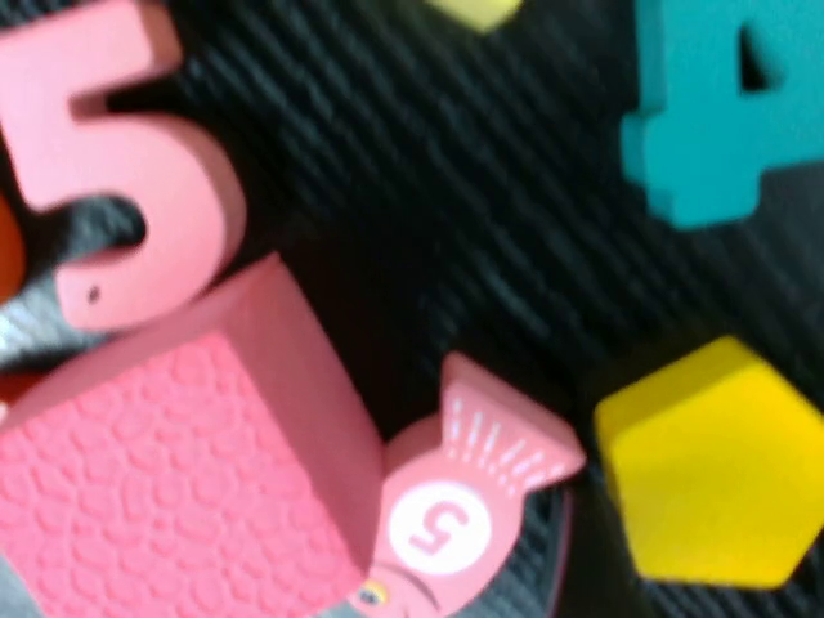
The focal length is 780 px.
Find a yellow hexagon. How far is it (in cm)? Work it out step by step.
Pixel: (715, 464)
Edge pixels: (708, 331), (708, 583)
Span in pixels = 583 − 331 = 252 px
Actual span ≈ 3.9 cm
Distance = focal length × actual span ÷ span in pixels = 780 × 3.9 ÷ 252 = 12.1 cm
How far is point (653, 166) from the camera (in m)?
0.10
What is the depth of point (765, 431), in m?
0.11
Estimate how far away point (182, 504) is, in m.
0.09
